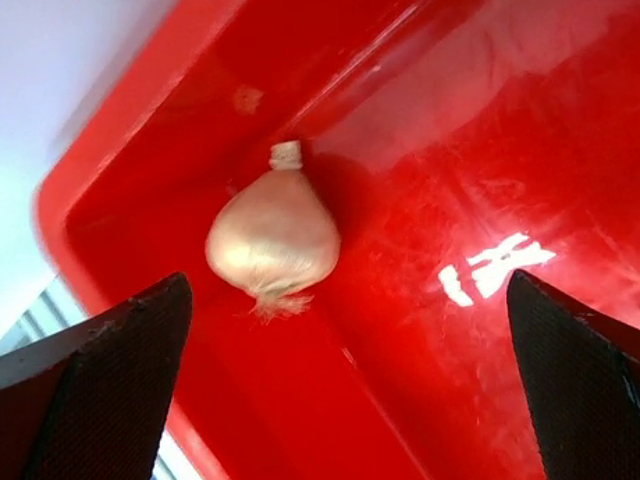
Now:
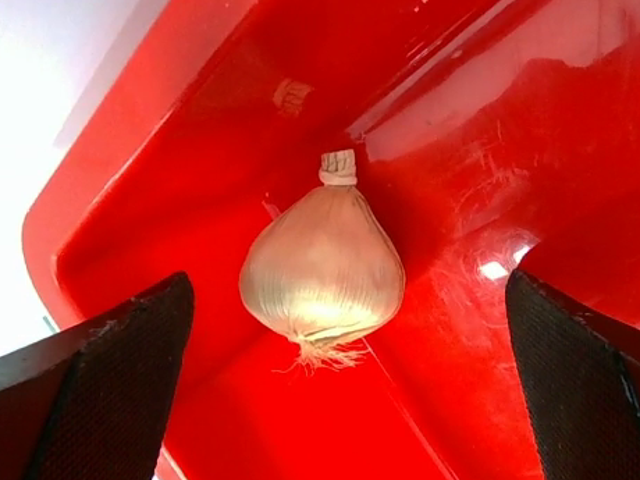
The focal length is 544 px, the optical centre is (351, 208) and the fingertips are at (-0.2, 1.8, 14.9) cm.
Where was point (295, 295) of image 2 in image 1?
[252, 257]
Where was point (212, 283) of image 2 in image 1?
[182, 248]
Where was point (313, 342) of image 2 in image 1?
[266, 294]
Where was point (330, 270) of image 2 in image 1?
[279, 236]
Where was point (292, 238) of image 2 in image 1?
[249, 212]
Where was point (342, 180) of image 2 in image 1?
[289, 165]
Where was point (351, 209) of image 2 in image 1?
[296, 188]
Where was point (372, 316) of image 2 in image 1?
[313, 273]
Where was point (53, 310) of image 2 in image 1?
[59, 269]
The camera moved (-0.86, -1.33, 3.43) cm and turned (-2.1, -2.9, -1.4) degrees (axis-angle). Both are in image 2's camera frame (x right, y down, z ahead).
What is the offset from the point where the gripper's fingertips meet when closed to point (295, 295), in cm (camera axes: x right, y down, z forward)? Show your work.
In image 1: (252, 257)
Lens distortion: small
Without the rotation = (252, 257) rotated by (2.1, 2.9, 1.4) degrees = (280, 235)
Disparity in y = 235 − 295 = -60 px
Pixels from centre = 235 − 208 = 27 px
Depth = (focal length × move down − pixels from centre × move ahead) ÷ disparity = (544 × (-1.33) − 27 × 3.43) ÷ (-60) = (-723.52 − 92.61) ÷ (-60) = -816.13 ÷ (-60) = 13.6 cm
Right of the camera = (x − centre x) × depth ÷ focal length = (295 − 351) × 13.6 ÷ 544 = -1.4 cm
Down from the camera = (y − centre y) × depth ÷ focal length = (295 − 208) × 13.6 ÷ 544 = 2.2 cm
Offset = (right, down, depth) − fingertips = (-1.4, 2.2, 13.6) − (-0.2, 1.8, 14.9) = (-1.2, 0.4, -1.3) cm
Between the fingers? yes
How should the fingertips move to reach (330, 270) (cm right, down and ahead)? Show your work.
In image 1: (279, 236)
Lens distortion: small
Without the rotation = (279, 236) rotated by (2.1, 2.9, 1.4) degrees = (307, 215)
Disparity in y = 215 − 270 = -55 px
Pixels from centre = 215 − 208 = 7 px
Depth = (focal length × move down − pixels from centre × move ahead) ÷ disparity = (544 × (-1.33) − 7 × 3.43) ÷ (-55) = (-723.52 − 24.01) ÷ (-55) = -747.53 ÷ (-55) = 13.6 cm
Right of the camera = (x − centre x) × depth ÷ focal length = (330 − 351) × 13.6 ÷ 544 = -0.5 cm
Down from the camera = (y − centre y) × depth ÷ focal length = (270 − 208) × 13.6 ÷ 544 = 1.5 cm
Offset = (right, down, depth) − fingertips = (-0.5, 1.5, 13.6) − (-0.2, 1.8, 14.9) = (-0.3, -0.3, -1.3) cm
Between the fingers? maybe
